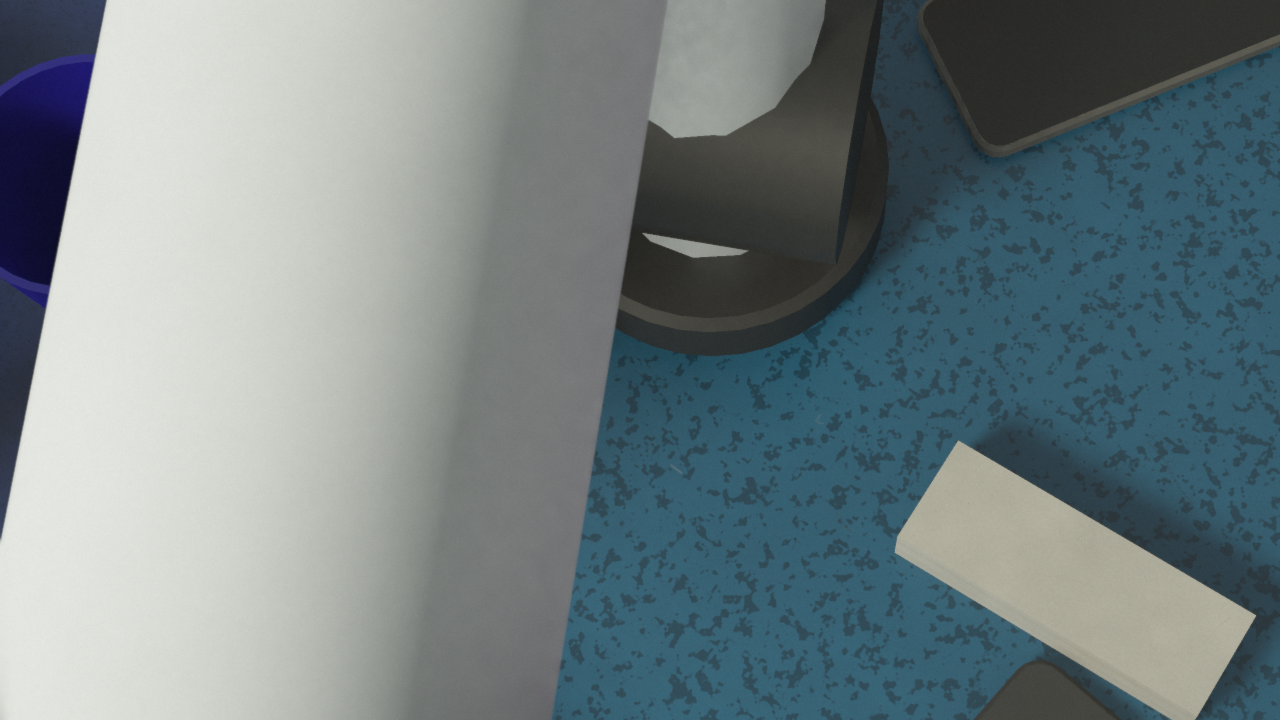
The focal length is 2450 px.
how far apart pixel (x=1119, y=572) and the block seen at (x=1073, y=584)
0.017 m
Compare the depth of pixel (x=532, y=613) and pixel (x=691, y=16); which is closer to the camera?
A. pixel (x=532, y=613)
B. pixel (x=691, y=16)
A. pixel (x=532, y=613)
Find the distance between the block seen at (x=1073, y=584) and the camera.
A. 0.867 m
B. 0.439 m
A. 0.867 m
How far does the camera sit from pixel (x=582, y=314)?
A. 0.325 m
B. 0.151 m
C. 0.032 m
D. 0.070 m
A. 0.325 m
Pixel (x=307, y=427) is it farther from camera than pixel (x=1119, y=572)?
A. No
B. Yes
A. No
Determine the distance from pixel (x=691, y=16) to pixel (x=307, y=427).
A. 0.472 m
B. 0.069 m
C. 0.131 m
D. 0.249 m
A. 0.472 m
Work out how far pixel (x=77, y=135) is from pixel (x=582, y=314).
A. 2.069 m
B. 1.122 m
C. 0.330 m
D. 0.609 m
D. 0.609 m
